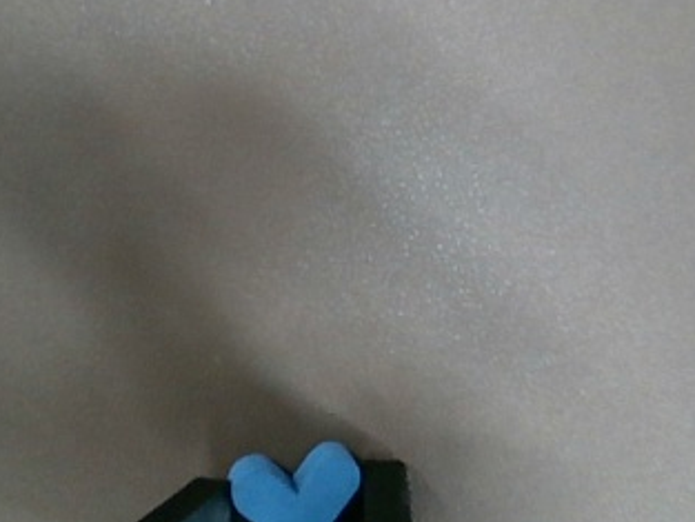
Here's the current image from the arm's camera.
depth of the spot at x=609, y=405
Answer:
16.2 centimeters from the camera.
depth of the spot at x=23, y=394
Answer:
14.6 centimeters from the camera.
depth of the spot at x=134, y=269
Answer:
14.6 centimeters from the camera.
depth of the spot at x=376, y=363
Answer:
15.4 centimeters from the camera.
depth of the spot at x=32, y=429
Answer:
14.8 centimeters from the camera.
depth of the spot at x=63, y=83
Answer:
13.9 centimeters from the camera.
